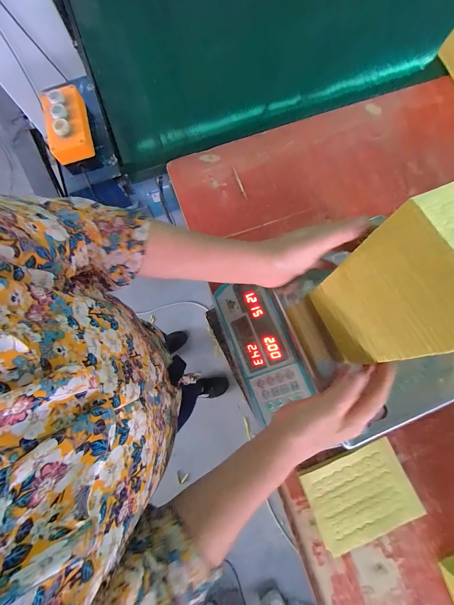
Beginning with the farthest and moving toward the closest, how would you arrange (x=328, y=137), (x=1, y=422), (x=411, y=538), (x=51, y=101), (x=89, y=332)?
(x=328, y=137) > (x=51, y=101) > (x=411, y=538) > (x=89, y=332) > (x=1, y=422)

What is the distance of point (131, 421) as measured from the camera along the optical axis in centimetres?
23.8

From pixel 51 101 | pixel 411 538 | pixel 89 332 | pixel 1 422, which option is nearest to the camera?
pixel 1 422

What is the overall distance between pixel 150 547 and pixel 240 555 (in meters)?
1.198

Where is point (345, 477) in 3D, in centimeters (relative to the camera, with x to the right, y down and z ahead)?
(19.2, 28.4, 39.7)

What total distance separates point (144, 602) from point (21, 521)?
0.182 meters

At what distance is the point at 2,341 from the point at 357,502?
0.509 meters

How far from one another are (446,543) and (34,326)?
2.095 feet

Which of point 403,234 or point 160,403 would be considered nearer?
point 403,234

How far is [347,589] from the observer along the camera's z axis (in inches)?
14.69

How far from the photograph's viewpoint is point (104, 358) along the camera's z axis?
0.751ft

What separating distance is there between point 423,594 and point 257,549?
990 millimetres

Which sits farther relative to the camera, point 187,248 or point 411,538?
point 411,538

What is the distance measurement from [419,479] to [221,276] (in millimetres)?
472

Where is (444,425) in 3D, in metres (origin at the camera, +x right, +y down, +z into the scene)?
(0.380, 0.215, 0.429)

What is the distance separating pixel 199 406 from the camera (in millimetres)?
1220

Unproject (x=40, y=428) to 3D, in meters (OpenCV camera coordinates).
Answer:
(-0.125, 0.084, 0.165)

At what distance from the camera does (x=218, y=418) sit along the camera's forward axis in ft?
3.893

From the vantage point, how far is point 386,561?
38.0cm

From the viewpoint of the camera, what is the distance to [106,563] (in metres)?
0.190

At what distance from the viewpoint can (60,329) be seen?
0.662ft

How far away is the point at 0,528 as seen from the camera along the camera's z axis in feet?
0.437
